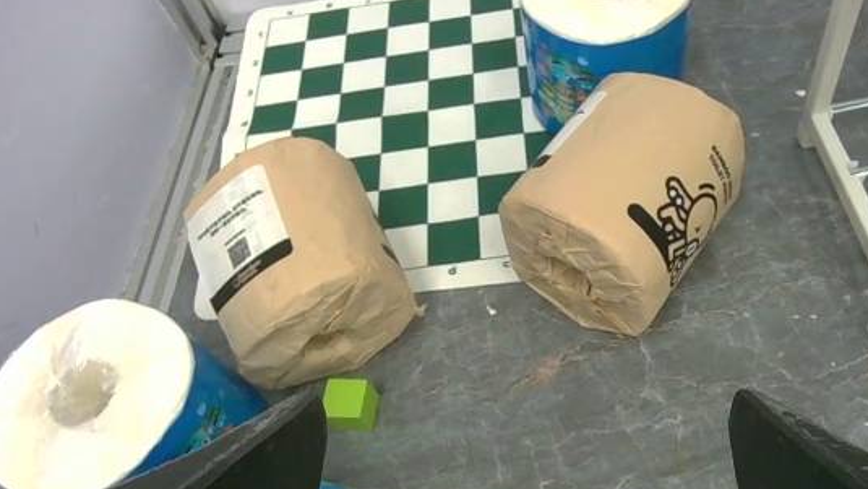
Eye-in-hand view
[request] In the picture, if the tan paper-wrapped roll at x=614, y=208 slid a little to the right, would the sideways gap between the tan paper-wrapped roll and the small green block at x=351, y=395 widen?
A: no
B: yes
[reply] B
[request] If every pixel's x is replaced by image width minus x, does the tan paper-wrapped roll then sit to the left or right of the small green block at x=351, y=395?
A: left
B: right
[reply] A
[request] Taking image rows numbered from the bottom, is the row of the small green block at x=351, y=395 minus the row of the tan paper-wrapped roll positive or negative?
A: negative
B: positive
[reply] A
